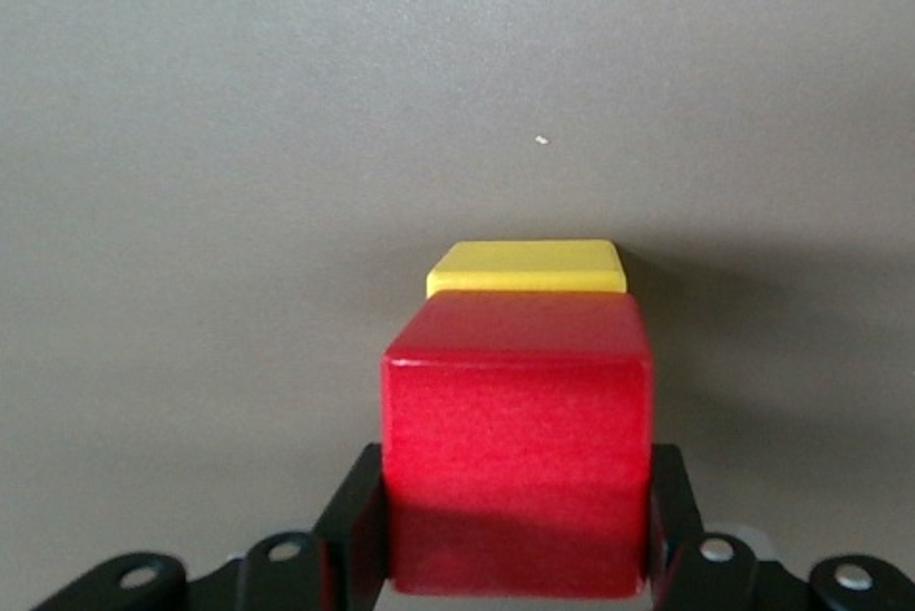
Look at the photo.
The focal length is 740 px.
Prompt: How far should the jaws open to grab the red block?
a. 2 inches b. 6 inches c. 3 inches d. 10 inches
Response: a

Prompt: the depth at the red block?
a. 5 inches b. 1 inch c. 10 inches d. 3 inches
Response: a

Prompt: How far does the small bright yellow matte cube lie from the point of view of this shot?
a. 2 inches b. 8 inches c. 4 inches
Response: b

